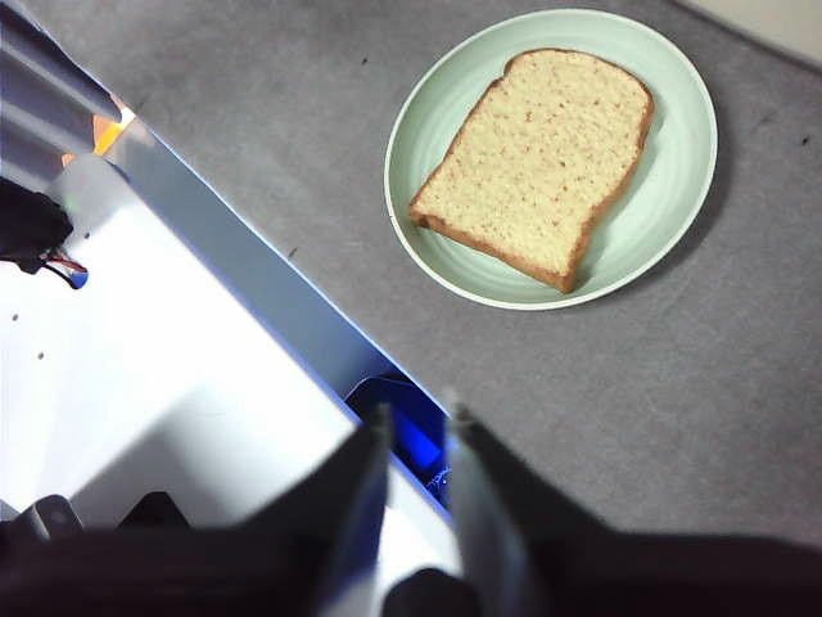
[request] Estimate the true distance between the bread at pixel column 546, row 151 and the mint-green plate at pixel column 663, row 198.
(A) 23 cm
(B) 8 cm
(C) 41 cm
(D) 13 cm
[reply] B
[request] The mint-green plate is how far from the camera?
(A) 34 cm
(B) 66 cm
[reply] A
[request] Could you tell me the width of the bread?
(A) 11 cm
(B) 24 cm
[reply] A
